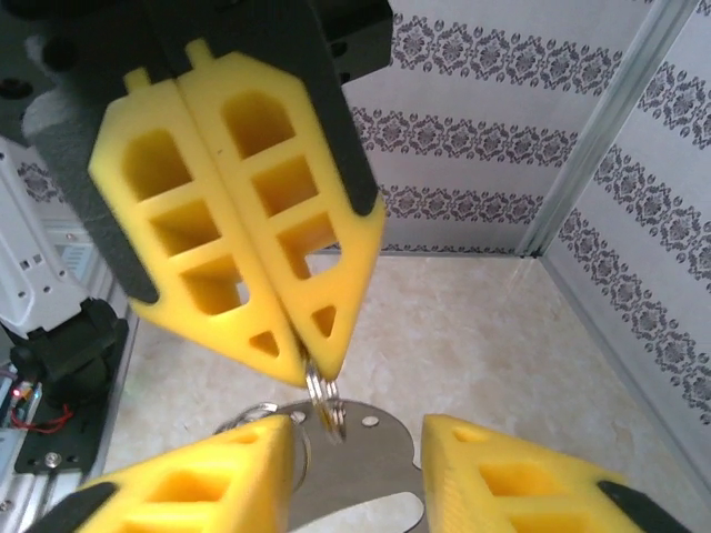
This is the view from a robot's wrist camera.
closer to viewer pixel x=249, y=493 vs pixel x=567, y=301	pixel x=249, y=493
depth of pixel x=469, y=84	66.5 cm
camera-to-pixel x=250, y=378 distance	56.0 cm
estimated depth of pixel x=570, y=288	82.9 cm
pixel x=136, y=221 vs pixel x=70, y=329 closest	pixel x=136, y=221
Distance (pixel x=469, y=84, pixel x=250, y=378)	53.3 cm
